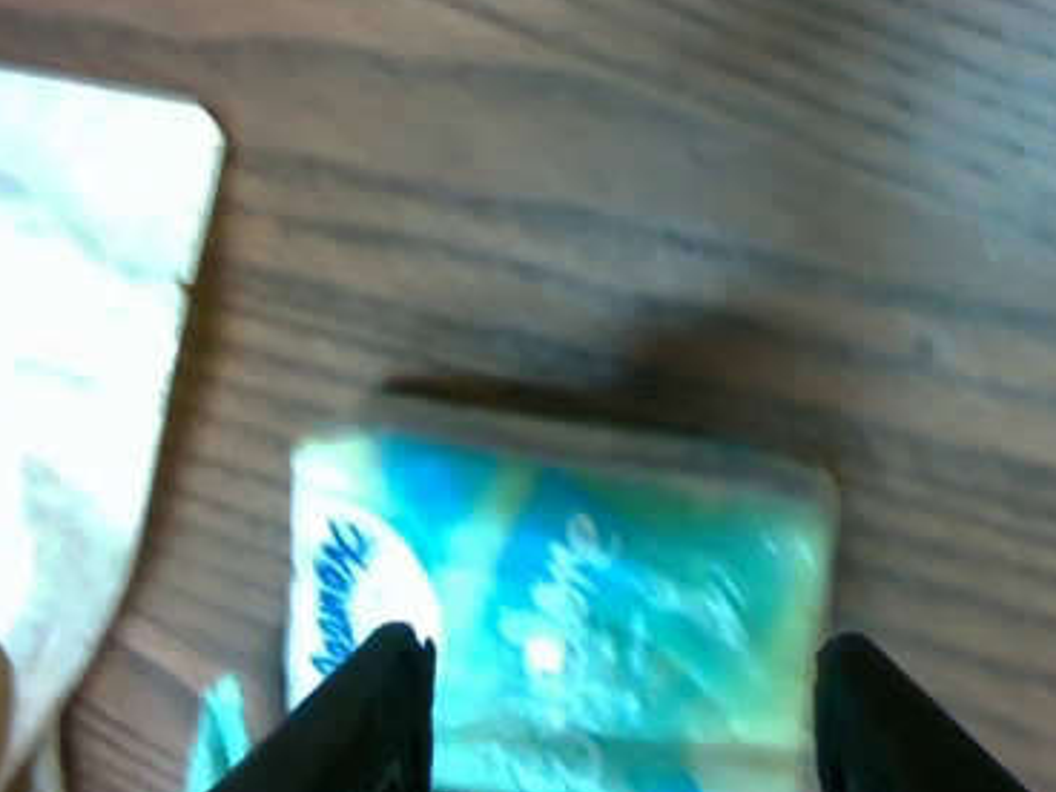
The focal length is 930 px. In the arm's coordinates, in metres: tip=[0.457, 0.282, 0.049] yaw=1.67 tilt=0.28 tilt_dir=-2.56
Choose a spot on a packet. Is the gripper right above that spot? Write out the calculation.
Packet: pixel (595, 555)
Going straight down, the gripper lands at: (662, 622)
Offset right in the picture ≈ -0.008 m
Offset up in the picture ≈ 0.008 m
Picture right, in the arm's axes = (cos(yaw), sin(yaw)) = (cos(1.67), sin(1.67)) = (-0.099, 0.995)
Picture up, in the arm's axes = (-sin(yaw), cos(yaw)) = (-0.995, -0.099)
Move = offset right × picture right + offset up × picture up = -0.008 × (-0.099, 0.995) + 0.008 × (-0.995, -0.099) = (-0.007, -0.009) m
Target = tip + move = (0.457, 0.282) + (-0.007, -0.009) = (0.450, 0.273) m
Distance to move = √((-0.007)² + (-0.009)²) = 0.011 m
Lined up (within 0.02 m)? 0.011 < 0.02, so yes
